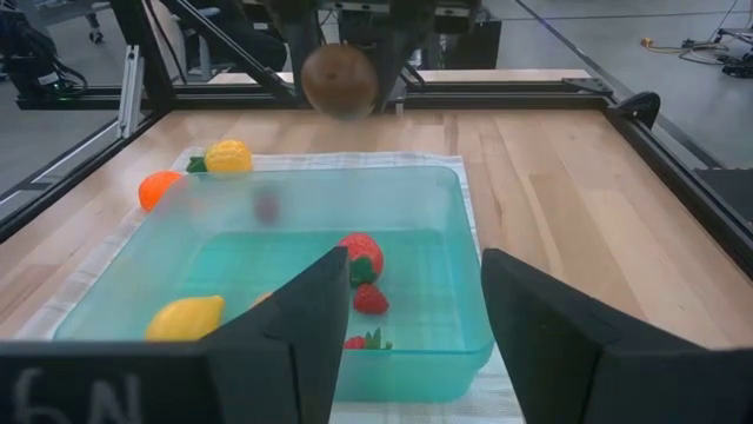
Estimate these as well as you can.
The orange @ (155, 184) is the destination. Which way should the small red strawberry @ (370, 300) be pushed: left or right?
Left.
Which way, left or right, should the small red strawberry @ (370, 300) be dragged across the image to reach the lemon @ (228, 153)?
Left.
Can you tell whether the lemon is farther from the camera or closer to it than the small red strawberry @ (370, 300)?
Farther.
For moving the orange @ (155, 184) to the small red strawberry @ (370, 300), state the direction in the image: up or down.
Down.
